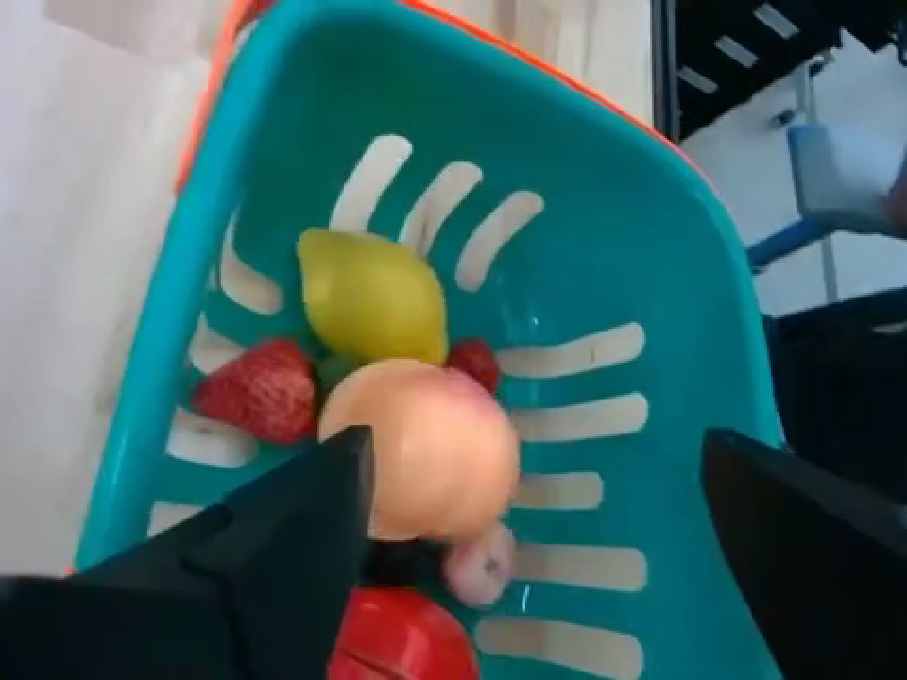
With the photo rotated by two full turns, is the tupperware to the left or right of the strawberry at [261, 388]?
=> right
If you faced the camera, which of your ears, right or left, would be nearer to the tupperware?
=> left
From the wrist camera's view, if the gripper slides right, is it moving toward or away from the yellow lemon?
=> away from
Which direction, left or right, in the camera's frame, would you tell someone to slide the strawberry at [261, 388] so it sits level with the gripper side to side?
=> right
